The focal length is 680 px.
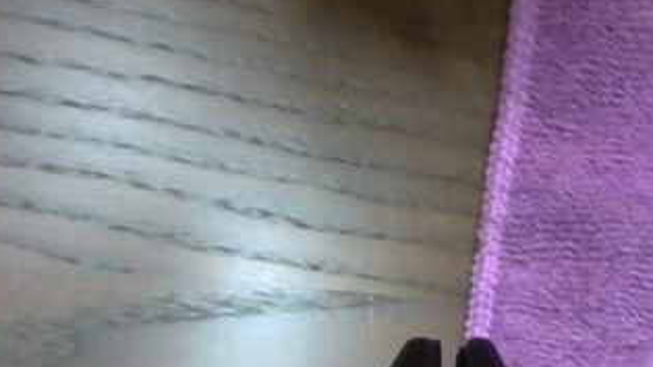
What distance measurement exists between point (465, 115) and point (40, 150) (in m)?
0.08

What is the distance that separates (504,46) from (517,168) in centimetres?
2.6

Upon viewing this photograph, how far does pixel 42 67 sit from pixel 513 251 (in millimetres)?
99

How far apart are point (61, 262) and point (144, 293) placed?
0.056 ft

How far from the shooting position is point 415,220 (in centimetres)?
14.4

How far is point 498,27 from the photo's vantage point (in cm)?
12.6

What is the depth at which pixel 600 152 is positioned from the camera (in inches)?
5.35

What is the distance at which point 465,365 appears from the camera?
83mm

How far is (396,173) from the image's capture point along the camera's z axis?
5.48 inches

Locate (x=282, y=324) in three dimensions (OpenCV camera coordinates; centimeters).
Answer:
(-0.9, 3.1, 15.4)

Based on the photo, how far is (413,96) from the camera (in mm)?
132

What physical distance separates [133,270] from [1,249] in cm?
2.5

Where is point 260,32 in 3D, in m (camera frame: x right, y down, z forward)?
(-0.012, -0.028, 0.127)

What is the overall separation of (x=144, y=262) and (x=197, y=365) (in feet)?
0.09

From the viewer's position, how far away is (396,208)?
143 millimetres

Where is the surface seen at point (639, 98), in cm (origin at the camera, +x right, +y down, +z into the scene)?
(6.5, -1.8, 13.1)

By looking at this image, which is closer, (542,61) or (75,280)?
(542,61)

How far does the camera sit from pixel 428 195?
14.2 cm

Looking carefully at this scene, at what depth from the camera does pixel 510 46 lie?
0.13 metres
